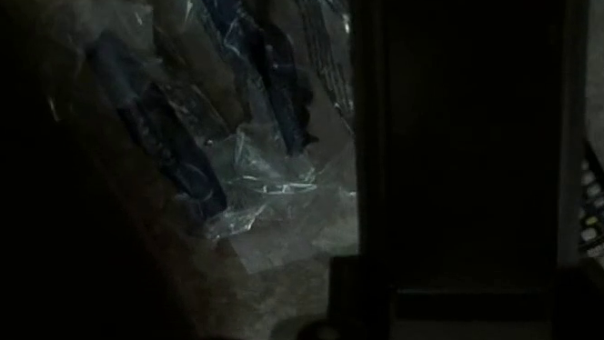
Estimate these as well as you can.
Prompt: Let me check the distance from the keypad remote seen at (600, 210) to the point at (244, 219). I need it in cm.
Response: Around 21.3 cm.

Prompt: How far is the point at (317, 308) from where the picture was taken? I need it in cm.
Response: 46.2 cm or so.

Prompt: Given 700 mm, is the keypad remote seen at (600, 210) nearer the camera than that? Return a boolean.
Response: True

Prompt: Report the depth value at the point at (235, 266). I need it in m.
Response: It's about 0.464 m away.

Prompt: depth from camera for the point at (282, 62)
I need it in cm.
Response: 38.0 cm, roughly.

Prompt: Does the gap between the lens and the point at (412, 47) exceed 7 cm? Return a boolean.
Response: True

